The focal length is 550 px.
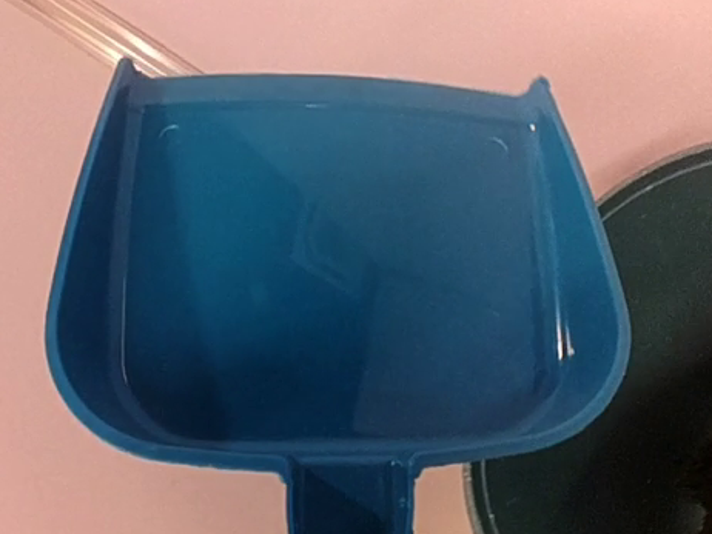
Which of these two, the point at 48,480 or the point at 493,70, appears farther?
the point at 493,70

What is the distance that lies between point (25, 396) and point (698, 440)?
1.570 feet

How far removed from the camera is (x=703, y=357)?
1.069 ft

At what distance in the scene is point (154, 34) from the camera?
17.06 inches

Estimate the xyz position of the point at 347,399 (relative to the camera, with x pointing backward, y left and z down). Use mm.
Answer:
(-115, 2, 29)

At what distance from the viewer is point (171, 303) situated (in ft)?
0.385

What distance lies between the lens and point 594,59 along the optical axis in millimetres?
360

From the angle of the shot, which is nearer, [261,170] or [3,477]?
[261,170]

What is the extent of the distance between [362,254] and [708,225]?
0.246 metres

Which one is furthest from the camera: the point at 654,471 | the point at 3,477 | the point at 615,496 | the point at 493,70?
the point at 493,70

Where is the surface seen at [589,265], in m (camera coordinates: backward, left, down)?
(-0.115, -0.053, -0.001)

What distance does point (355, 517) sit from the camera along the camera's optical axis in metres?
0.079

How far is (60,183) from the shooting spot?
367 millimetres

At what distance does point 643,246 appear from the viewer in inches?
11.54

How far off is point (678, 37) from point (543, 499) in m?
0.327

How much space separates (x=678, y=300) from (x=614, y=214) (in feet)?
0.260

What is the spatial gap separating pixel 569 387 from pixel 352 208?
65 mm

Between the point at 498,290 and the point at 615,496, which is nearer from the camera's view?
the point at 498,290

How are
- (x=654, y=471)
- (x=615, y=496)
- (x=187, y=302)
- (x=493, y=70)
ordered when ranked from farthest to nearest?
(x=493, y=70) > (x=654, y=471) > (x=615, y=496) > (x=187, y=302)

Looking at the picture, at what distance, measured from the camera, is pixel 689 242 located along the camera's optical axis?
28.1cm

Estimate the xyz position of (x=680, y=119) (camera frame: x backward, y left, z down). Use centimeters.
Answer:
(-37.2, -25.8, -12.0)

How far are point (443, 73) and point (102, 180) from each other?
13.61 inches

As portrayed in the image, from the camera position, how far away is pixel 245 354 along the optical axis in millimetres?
116
